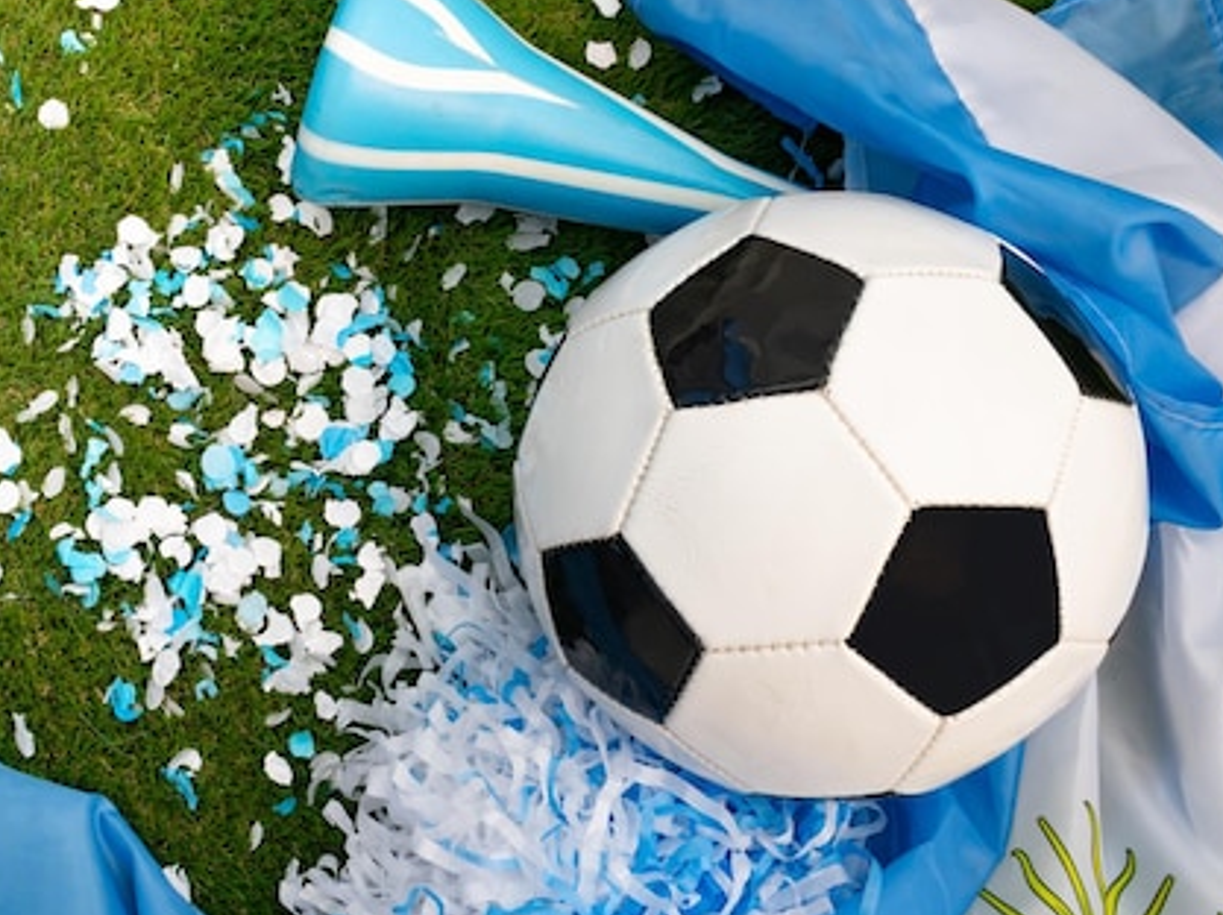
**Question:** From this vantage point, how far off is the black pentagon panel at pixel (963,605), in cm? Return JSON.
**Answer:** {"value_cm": 76.9}

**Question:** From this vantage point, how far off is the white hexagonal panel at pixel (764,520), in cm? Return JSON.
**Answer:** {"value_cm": 77.0}

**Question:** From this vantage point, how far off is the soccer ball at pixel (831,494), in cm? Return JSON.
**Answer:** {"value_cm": 76.7}

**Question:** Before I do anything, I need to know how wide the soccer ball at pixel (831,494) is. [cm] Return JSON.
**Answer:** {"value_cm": 21.1}

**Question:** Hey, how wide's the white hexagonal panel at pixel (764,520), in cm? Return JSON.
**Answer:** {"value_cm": 8.2}

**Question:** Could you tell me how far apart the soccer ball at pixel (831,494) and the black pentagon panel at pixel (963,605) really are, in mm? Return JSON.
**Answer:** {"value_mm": 57}

